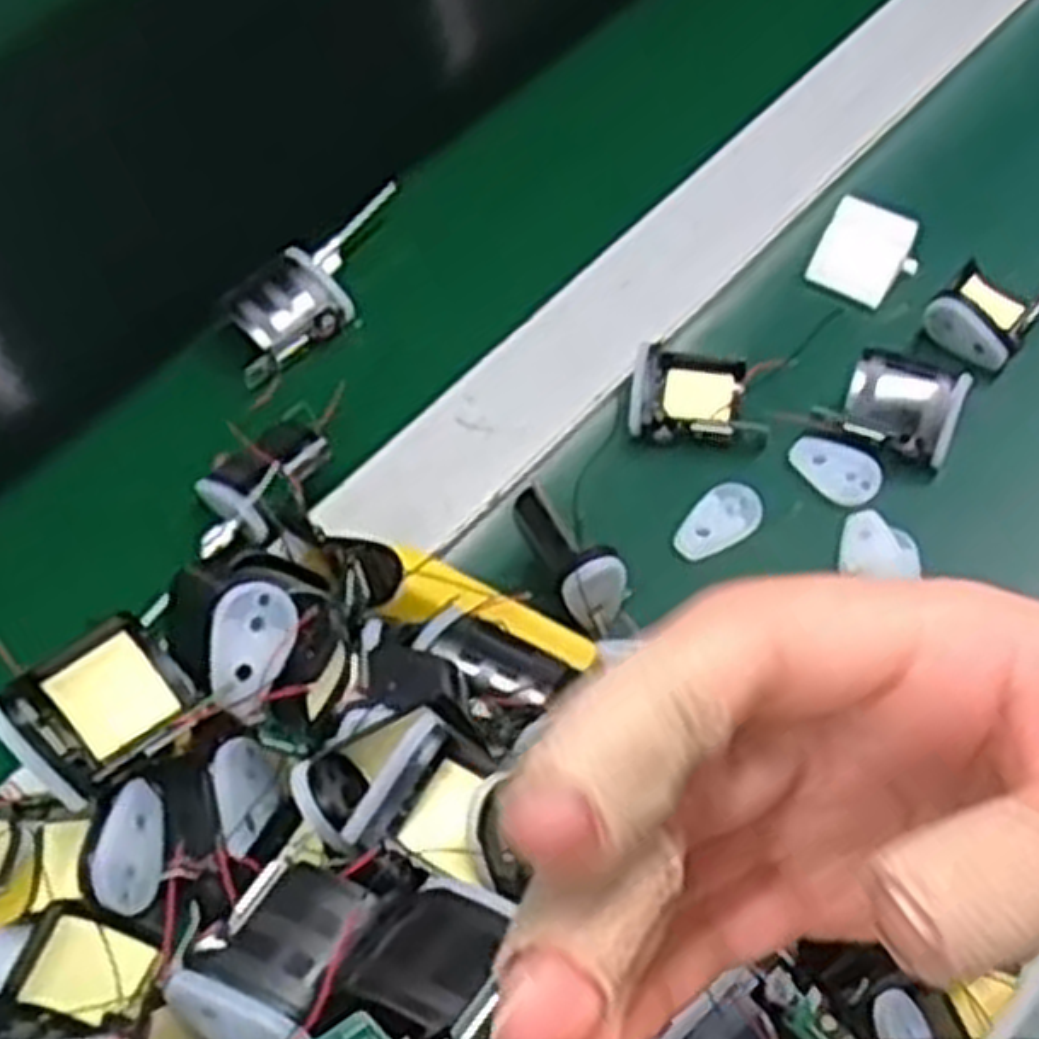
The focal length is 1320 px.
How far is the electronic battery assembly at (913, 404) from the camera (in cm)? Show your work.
Opposite edges: (847, 384), (957, 424)
Physical size ~ 4.3 cm
Apparent size = sqrt((957 - 847)**2 + (424 - 384)**2) = 117 px
Distance = focal length * physical size / apparent size = 1320 * 4.3 / 117 = 48.5 cm
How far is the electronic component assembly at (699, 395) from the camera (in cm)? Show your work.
Opposite edges: (627, 395), (745, 395)
Physical size ~ 4.4 cm
Apparent size = 745 - 627 = 118 px
Distance = focal length * physical size / apparent size = 1320 * 4.4 / 118 = 49.2 cm
